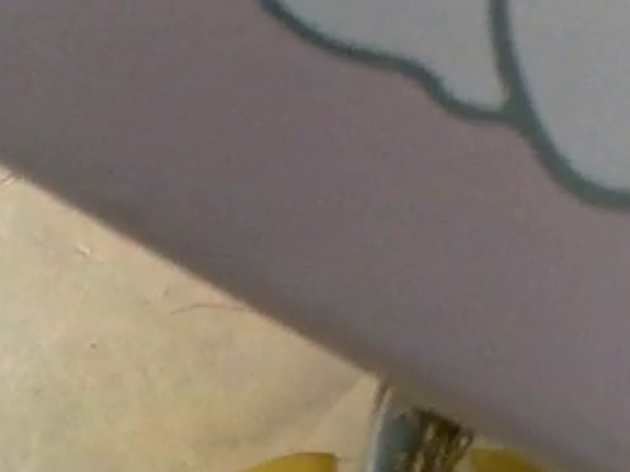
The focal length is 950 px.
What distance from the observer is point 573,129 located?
4.3 cm

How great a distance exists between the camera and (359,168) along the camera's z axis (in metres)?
0.043

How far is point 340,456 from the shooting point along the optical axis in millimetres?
112

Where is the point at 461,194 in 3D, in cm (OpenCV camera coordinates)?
(0.7, -0.2, 4.3)

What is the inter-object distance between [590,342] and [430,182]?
0.42 inches

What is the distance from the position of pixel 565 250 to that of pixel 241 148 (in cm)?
1.6

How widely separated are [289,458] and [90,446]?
0.028m

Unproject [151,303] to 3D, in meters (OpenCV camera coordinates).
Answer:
(-0.018, 0.007, 0.108)

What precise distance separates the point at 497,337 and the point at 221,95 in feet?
0.055

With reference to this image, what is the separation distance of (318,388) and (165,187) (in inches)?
2.79

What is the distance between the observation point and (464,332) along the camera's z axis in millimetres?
44

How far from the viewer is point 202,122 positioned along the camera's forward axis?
0.043 metres

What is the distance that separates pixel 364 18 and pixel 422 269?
12 mm

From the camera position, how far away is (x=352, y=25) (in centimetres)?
4.2

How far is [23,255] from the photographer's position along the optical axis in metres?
0.107

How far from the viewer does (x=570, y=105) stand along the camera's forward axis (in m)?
0.043

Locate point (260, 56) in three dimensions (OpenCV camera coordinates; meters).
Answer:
(-0.002, -0.008, 0.042)

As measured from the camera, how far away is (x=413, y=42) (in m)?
0.043
